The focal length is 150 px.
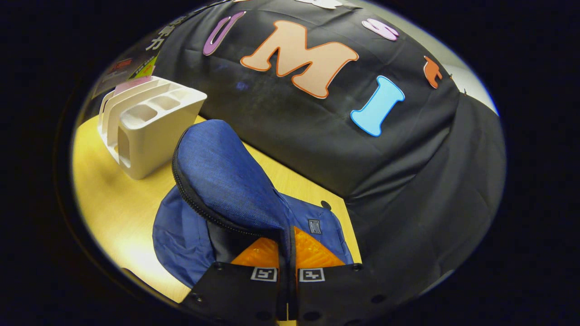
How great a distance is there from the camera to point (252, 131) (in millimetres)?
579

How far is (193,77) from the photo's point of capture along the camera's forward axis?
1.398 feet

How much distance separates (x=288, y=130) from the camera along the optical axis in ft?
1.857

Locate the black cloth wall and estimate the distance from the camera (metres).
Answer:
(385,172), 0.623 metres

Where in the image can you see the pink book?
(131, 83)

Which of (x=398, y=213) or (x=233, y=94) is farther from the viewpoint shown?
(x=398, y=213)

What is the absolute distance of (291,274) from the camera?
0.068 metres

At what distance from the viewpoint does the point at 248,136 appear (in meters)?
0.589

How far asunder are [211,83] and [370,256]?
1.346m

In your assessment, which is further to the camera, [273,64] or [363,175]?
[363,175]

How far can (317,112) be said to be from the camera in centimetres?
51.8

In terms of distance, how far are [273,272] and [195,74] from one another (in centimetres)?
78.0

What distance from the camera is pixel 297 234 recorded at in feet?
0.391

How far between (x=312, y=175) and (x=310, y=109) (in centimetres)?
33.6

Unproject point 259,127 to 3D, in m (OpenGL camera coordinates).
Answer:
(-0.127, 0.190, -0.567)

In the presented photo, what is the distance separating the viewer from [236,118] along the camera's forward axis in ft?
1.811

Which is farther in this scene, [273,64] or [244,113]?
[244,113]

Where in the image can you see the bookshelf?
(149,122)

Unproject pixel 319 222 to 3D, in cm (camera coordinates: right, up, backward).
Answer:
(7.3, -15.5, -33.6)

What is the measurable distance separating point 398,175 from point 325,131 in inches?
19.45
